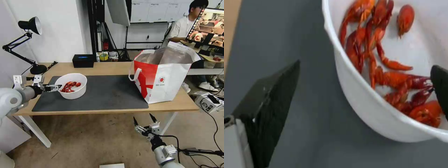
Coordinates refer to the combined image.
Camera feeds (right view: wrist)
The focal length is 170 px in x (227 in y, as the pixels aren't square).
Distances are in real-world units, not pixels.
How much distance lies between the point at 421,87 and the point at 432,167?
0.268ft

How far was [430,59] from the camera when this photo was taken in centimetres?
27.6

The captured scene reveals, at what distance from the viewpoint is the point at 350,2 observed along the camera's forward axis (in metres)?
0.276

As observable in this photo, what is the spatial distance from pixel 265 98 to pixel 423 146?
221 millimetres

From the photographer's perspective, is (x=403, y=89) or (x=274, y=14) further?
(x=274, y=14)

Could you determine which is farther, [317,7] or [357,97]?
[317,7]

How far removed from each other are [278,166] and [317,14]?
19.1 cm

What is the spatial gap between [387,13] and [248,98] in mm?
252

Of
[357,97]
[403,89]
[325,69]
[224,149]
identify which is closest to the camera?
[224,149]

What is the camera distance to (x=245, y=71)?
0.253 m

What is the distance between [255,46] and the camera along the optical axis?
269 millimetres

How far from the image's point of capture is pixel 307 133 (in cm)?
22.8

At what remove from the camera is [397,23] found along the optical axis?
0.295 meters

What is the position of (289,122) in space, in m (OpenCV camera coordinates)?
(-0.059, 0.037, 0.232)

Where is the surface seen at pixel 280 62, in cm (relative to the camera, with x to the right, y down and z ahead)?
(-8.2, -2.5, 26.2)

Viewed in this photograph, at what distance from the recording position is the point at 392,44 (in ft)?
0.940

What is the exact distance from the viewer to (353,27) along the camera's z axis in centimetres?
28.7
